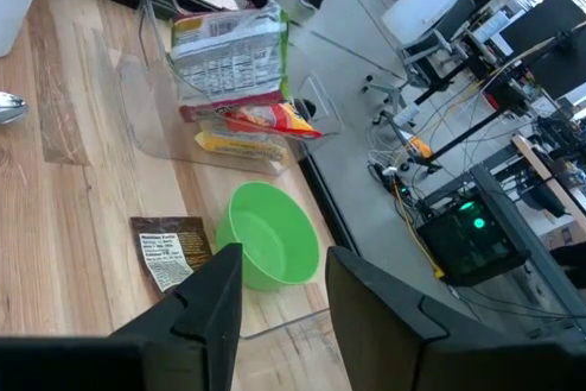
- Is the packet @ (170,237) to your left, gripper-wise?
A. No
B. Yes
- B.
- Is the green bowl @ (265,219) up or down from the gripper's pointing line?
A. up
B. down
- B.
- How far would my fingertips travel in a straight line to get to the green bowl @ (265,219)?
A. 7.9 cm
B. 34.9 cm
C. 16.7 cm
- B.
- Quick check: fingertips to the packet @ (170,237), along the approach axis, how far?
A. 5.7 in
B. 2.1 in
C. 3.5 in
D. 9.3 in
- D.
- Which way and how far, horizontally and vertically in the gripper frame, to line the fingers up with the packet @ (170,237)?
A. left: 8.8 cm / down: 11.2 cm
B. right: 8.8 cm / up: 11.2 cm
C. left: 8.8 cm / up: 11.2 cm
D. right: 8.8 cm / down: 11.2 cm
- A.
